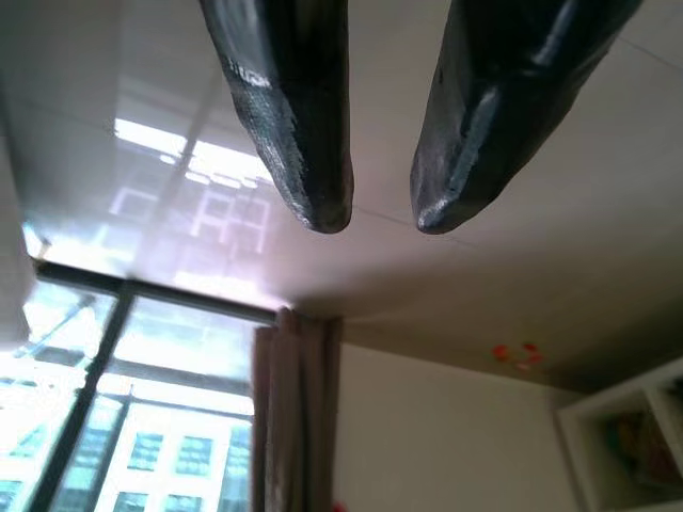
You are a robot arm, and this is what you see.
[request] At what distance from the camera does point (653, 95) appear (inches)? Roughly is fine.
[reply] 33
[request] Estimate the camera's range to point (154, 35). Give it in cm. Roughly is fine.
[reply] 84
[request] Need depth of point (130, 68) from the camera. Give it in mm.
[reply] 879
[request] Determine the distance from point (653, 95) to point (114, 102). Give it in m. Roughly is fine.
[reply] 1.10
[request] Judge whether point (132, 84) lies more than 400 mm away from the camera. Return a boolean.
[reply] true
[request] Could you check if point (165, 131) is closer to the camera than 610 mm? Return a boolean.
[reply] false
